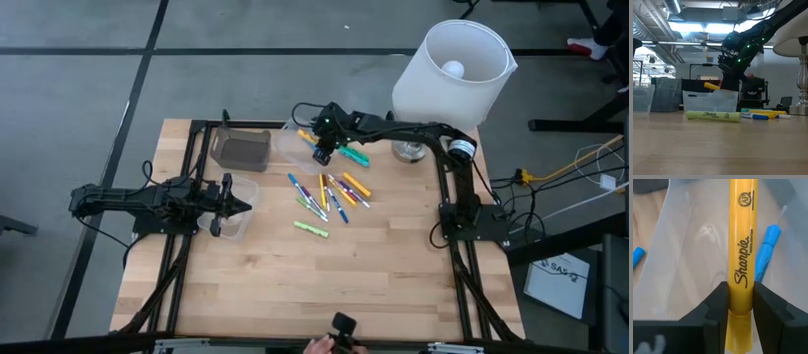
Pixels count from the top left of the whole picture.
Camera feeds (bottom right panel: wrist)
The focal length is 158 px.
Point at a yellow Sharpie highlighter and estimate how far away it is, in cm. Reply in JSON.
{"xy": [742, 247], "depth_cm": 9.4}
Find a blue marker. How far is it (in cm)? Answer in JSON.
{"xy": [765, 257], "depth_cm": 18.1}
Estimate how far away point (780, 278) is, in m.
0.193
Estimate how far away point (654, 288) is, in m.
0.192
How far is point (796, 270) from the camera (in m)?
0.195
